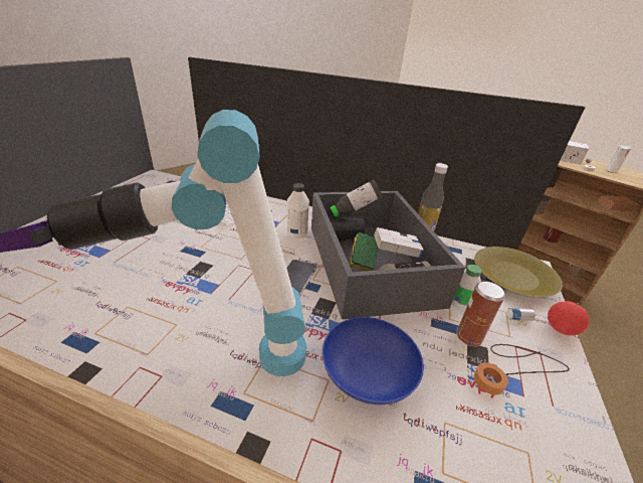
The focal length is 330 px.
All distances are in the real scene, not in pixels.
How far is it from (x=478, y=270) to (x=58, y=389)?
75.2 cm

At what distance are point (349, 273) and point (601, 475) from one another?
1.605 feet

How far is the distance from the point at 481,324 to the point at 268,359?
40.9 cm

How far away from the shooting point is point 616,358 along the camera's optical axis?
1.78 meters

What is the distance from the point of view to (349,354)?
2.100 ft

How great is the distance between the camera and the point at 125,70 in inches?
43.59

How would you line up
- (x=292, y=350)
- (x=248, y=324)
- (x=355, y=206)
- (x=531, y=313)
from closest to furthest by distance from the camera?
(x=292, y=350) → (x=248, y=324) → (x=531, y=313) → (x=355, y=206)

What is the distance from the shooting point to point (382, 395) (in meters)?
0.57

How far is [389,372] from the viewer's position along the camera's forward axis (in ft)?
2.01

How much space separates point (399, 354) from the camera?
0.64 metres

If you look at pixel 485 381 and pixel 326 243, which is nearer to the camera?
pixel 485 381

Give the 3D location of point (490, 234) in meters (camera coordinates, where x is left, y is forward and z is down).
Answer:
(-0.668, 1.317, -0.026)

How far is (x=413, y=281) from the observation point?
0.70 meters

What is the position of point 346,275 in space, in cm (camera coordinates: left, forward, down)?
(-4.9, 66.8, 6.7)

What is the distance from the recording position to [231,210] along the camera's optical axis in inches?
16.92

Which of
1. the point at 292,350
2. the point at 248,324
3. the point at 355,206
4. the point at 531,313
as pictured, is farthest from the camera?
the point at 355,206

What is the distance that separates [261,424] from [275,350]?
0.373 ft

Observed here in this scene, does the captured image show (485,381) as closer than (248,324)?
Yes

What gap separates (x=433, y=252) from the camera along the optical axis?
80.8 cm

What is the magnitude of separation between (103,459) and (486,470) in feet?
1.85

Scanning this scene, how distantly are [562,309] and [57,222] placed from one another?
2.945ft

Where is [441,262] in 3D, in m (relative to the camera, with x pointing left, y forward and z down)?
(-0.279, 0.776, 0.048)
